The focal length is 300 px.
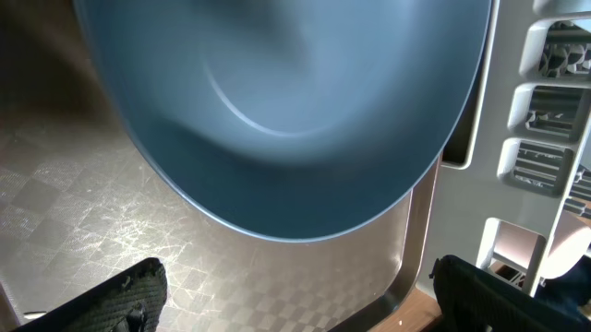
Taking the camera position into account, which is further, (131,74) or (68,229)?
(68,229)

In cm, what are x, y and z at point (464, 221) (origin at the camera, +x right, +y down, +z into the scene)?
(14.9, 5.0, 26.8)

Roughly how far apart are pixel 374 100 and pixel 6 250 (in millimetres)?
202

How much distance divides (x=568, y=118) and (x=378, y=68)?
128mm

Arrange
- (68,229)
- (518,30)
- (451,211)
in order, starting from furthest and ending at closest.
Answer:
(451,211) → (518,30) → (68,229)

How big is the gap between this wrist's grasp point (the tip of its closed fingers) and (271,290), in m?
0.13

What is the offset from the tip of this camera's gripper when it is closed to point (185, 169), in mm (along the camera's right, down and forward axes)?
(-41, -33, 16)

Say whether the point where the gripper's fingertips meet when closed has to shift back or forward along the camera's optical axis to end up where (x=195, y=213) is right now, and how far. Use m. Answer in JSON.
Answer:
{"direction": "forward", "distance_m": 0.065}

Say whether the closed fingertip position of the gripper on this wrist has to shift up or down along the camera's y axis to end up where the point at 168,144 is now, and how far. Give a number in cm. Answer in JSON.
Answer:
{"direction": "up", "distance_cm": 4.2}

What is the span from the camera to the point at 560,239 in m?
0.24

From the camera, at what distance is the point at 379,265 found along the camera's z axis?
0.28 metres

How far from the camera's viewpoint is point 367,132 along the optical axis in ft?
0.65

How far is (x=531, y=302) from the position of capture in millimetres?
63

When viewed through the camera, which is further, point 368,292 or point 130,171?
point 368,292

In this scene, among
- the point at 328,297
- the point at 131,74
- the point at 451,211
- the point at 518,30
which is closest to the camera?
the point at 131,74

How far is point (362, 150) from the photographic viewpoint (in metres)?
0.20

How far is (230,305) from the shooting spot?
0.19 m

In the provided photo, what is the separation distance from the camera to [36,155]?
115mm

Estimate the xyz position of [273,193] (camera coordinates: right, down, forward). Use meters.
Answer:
(-0.012, 0.014, 0.153)

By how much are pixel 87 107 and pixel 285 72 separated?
94mm

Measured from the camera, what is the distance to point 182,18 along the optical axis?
126mm

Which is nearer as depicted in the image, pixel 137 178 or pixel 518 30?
pixel 137 178

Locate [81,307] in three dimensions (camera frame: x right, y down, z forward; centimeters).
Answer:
(-4.6, 3.0, 6.2)

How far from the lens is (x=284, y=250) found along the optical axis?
8.09 inches

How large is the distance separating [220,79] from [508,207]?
23.5cm

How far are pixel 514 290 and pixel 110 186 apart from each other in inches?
5.91

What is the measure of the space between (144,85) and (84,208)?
0.212ft
